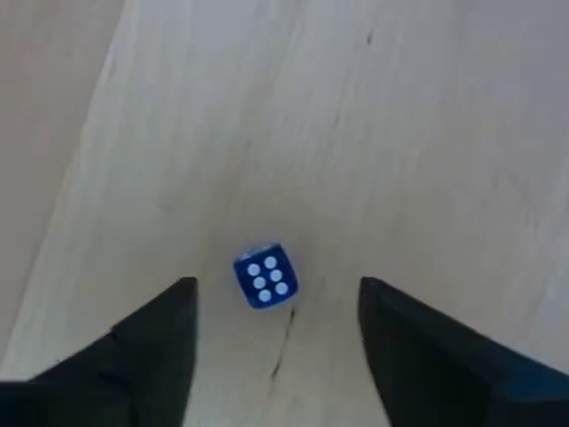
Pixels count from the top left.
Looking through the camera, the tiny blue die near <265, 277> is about 121 millimeters away.
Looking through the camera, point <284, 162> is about 125 millimeters away.
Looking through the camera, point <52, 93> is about 114 millimeters away.
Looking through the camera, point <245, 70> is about 123 millimeters away.
